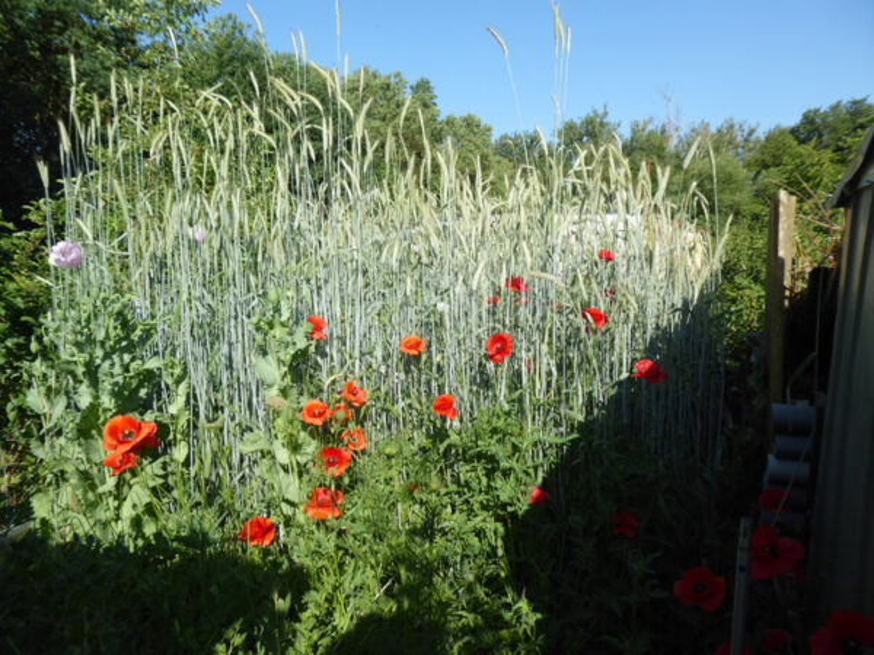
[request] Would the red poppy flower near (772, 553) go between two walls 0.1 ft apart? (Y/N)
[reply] N
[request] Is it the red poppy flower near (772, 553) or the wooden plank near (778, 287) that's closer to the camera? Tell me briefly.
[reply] That would be the red poppy flower.
